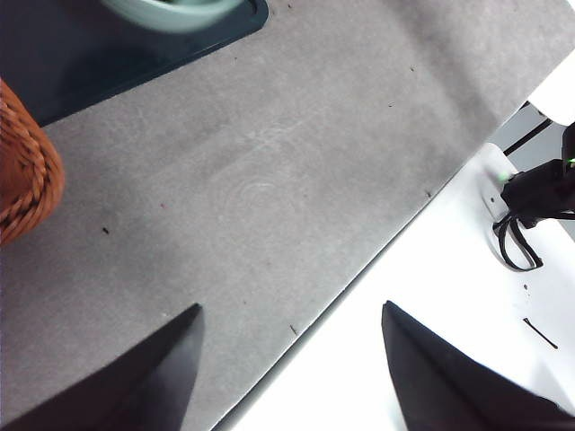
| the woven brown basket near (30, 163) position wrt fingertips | left 143 millimetres, up 20 millimetres, forward 112 millimetres |
